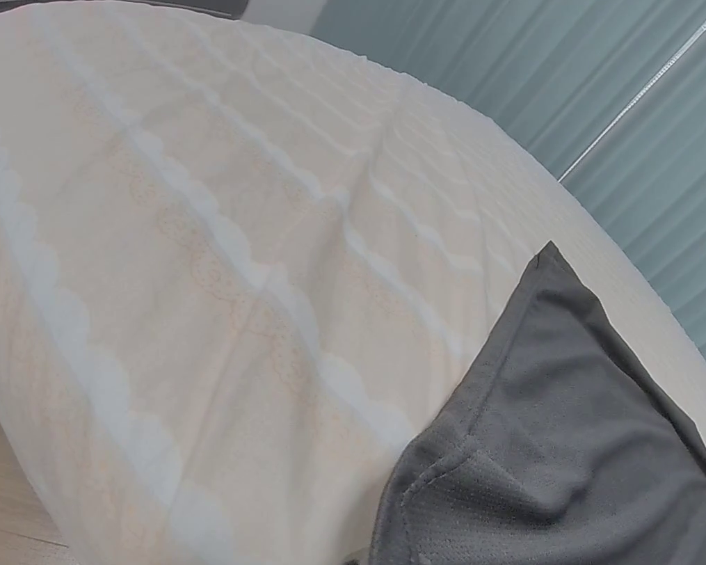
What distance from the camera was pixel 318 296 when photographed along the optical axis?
0.16m

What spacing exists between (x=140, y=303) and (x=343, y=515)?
10.1cm

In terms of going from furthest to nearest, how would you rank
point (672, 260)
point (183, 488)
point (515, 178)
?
1. point (672, 260)
2. point (515, 178)
3. point (183, 488)

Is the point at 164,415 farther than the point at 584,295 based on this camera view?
No

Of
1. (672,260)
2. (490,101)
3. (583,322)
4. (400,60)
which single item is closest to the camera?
(583,322)

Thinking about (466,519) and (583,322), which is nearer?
(466,519)

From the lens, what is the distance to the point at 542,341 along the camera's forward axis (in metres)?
0.23

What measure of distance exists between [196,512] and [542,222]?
0.57 metres

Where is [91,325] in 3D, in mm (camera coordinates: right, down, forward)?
(-89, 10, 108)

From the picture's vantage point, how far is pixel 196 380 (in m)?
0.11

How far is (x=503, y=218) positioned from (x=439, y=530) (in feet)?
1.23

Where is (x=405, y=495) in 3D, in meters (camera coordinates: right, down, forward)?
(0.016, 0.066, 0.099)

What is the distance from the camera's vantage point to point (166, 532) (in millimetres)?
79

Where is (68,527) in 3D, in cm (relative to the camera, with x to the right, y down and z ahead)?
(-9.8, 7.4, 8.4)

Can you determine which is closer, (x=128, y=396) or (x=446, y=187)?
(x=128, y=396)

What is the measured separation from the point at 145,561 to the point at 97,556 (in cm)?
2.3

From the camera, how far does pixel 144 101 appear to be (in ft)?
0.70

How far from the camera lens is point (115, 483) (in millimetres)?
85

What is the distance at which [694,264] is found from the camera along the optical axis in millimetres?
1155

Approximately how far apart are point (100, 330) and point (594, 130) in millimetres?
1759

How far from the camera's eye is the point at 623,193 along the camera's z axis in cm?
130.0

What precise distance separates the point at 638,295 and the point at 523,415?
2.564ft

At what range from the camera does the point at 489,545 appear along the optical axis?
9.9 cm
